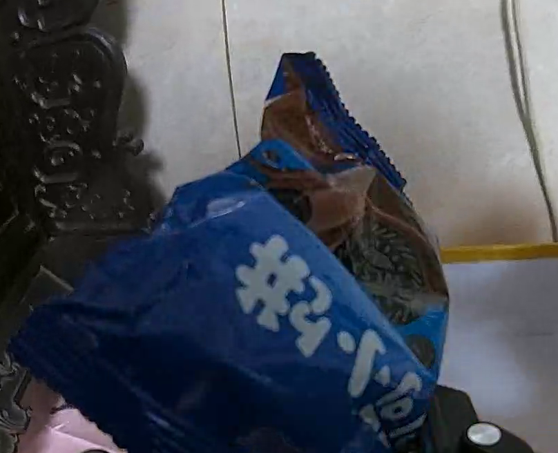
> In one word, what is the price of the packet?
Unknown
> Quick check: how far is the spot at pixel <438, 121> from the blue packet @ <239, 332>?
14.7 in
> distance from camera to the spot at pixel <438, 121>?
14.7 in
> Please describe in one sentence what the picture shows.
A crinkled blue and brown packet with white lettering is seen close up, with dark ornate carving on the left and a pale surface behind it.
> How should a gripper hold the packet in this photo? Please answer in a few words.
Gently, without crushing it.
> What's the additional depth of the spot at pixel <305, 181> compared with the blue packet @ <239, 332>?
1.4 in
